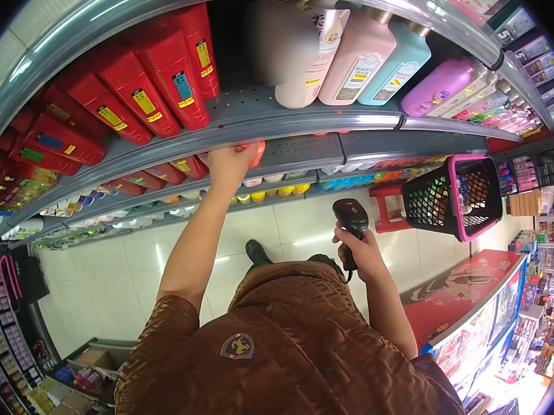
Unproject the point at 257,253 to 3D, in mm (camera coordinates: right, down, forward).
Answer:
(-125, 304, 1368)

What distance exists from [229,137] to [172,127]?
0.384ft

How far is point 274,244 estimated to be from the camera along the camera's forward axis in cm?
141.1

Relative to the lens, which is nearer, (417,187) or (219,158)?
(219,158)

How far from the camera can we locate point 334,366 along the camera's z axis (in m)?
0.19

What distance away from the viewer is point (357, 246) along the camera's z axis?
1.271 feet

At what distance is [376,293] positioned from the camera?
1.206 ft

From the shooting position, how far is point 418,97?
12.32 inches

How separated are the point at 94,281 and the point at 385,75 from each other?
2157 mm

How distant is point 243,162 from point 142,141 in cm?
20.2

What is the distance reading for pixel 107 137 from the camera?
0.29 m

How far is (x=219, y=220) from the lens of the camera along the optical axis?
395mm

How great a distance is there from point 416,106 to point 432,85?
0.08 m

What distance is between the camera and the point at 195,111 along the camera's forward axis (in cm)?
27.4

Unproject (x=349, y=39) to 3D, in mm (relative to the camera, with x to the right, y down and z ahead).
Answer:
(90, -208, 189)

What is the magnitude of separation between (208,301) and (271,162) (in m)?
1.18

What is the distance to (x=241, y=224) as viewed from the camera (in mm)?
1373

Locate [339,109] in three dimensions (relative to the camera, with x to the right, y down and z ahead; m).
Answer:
(0.115, -0.181, 0.352)

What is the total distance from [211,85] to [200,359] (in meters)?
0.40
